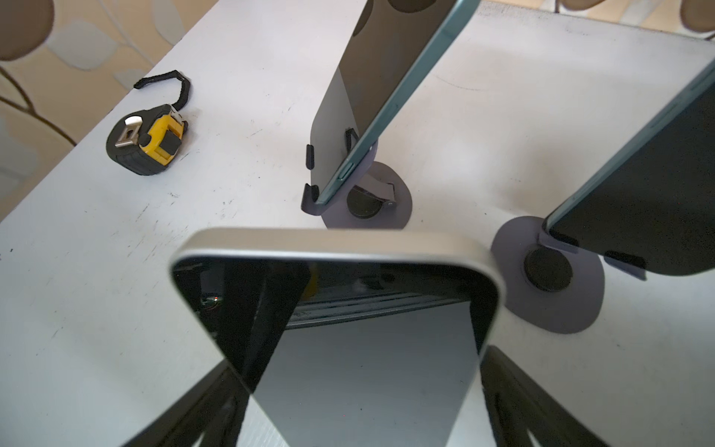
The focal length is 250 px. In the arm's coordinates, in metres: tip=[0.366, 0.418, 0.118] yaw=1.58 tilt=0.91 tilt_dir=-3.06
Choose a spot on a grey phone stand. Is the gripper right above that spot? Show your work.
Grey phone stand: at (371, 202)
Spot straight below the gripper: (377, 350)
Error right in the picture ~ -0.001 m
Error up in the picture ~ 0.114 m
Picture right, in the arm's axes = (cos(yaw), sin(yaw)) = (cos(1.58), sin(1.58)) = (-0.009, 1.000)
Picture up, in the arm's axes = (-sin(yaw), cos(yaw)) = (-1.000, -0.009)
Move = error right * picture right + error up * picture up = -0.001 * (-0.009, 1.000) + 0.114 * (-1.000, -0.009) = (-0.114, -0.002) m
Target = tip + move = (0.366, 0.418) + (-0.114, -0.002) = (0.252, 0.416) m
Distance to move = sqrt((-0.114)**2 + (-0.002)**2) = 0.114 m
Lined up (within 0.02 m)? 0.114 >= 0.02, so no
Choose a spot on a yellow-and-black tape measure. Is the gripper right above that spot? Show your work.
Yellow-and-black tape measure: at (145, 137)
Spot straight below the gripper: (377, 350)
Error right in the picture ~ -0.224 m
Error up in the picture ~ 0.181 m
Picture right, in the arm's axes = (cos(yaw), sin(yaw)) = (cos(1.58), sin(1.58)) = (-0.009, 1.000)
Picture up, in the arm's axes = (-sin(yaw), cos(yaw)) = (-1.000, -0.009)
Move = error right * picture right + error up * picture up = -0.224 * (-0.009, 1.000) + 0.181 * (-1.000, -0.009) = (-0.179, -0.226) m
Target = tip + move = (0.366, 0.418) + (-0.179, -0.226) = (0.187, 0.192) m
Distance to move = sqrt((-0.179)**2 + (-0.226)**2) = 0.288 m
Lined up (within 0.02 m)? 0.288 >= 0.02, so no
